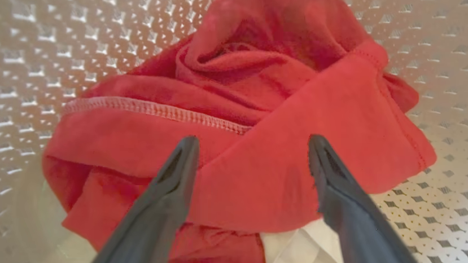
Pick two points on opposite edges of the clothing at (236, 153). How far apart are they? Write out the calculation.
Real span ≈ 12.2 cm
Edge pixels: (158, 55), (296, 228)
Apparent span = √((296 − 158)² + (228 − 55)²) = 221 px
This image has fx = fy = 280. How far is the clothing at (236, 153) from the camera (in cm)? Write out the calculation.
Distance from the camera = focal length × real span ÷ apparent span = 280 × 12.2 ÷ 221 = 15.5 cm
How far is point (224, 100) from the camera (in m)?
0.145
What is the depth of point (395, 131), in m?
0.156
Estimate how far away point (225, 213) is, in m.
0.136
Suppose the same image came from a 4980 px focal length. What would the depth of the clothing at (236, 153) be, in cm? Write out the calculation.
Distance from the camera = focal length × real span ÷ apparent span = 4980 × 12.2 ÷ 221 = 274.9 cm
